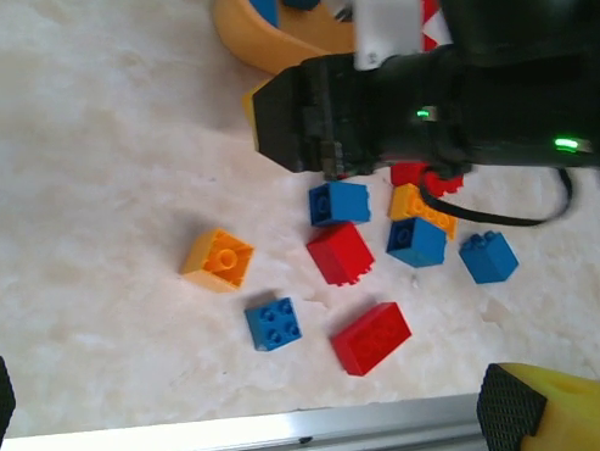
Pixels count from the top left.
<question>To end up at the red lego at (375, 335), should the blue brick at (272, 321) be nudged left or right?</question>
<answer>Right.</answer>
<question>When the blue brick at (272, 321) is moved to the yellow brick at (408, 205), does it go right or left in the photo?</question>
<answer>Right.</answer>
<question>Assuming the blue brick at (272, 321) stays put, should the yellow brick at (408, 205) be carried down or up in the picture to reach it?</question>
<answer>Down.</answer>
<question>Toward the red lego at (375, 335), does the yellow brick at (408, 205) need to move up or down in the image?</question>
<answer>Down.</answer>
